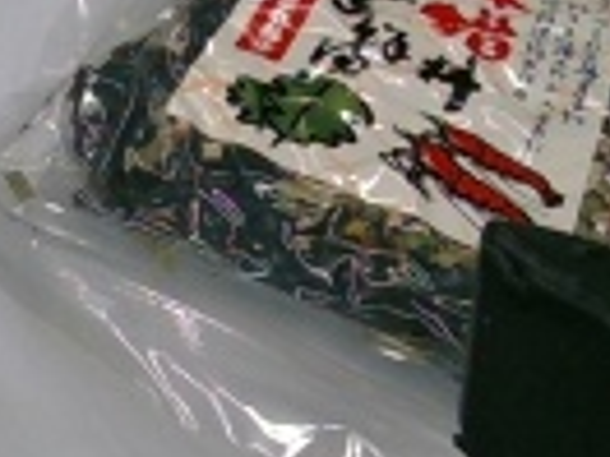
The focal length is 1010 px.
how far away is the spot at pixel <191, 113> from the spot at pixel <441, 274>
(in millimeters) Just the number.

70

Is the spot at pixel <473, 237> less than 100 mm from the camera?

No

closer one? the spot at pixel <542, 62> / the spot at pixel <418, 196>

spot at pixel <418, 196>

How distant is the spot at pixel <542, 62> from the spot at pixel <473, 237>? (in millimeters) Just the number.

69

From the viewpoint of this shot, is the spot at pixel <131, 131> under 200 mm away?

No

